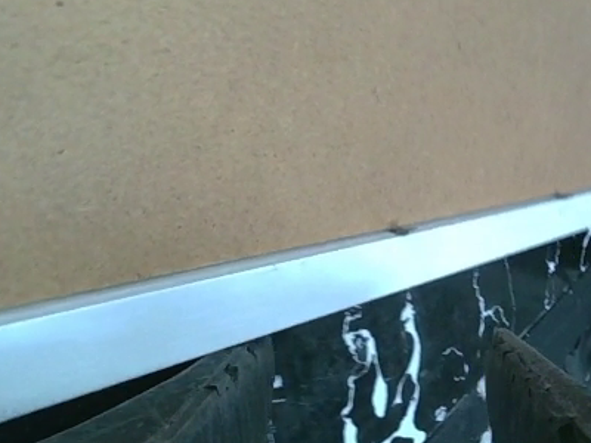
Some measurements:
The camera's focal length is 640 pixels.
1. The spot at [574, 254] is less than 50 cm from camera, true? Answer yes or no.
yes
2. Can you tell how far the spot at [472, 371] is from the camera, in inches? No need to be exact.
around 9 in
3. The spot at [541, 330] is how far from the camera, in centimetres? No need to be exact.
around 28 cm
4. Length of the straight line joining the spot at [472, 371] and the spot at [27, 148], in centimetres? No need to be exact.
around 18 cm
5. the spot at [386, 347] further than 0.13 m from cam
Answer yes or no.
yes
